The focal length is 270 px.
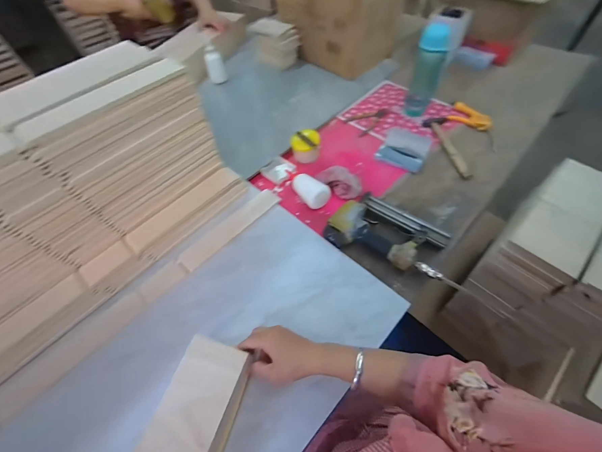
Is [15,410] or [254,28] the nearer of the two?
[15,410]

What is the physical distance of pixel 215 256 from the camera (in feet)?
1.982

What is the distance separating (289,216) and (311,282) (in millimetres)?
177

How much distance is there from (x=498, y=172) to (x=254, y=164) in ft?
2.112

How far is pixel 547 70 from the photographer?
0.964 metres

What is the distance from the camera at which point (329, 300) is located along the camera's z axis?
0.538m

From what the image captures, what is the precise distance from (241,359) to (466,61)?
1.294 meters

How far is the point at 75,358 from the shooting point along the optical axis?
53.5cm

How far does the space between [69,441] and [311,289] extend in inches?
20.65

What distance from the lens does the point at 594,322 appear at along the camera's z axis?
44.0 cm

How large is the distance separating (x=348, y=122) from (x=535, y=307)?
673mm

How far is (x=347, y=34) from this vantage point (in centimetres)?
87.7

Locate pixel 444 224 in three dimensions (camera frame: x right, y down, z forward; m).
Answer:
(0.347, -0.004, 0.648)

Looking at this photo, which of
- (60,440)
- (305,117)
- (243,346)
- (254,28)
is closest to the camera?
(243,346)

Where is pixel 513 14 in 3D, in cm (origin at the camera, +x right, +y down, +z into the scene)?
(68.8, -68.3, 86.7)

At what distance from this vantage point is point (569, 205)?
0.481 m

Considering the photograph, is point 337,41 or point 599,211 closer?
point 599,211

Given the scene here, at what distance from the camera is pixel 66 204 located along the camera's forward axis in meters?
0.463

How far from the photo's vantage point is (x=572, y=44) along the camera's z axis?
5.358 feet

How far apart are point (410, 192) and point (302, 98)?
489 mm

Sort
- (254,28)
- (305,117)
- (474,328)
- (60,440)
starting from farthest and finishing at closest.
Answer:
(254,28)
(305,117)
(474,328)
(60,440)

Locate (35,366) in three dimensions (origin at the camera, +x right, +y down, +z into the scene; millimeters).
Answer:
(-500, 266, 505)

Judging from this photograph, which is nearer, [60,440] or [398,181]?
[60,440]
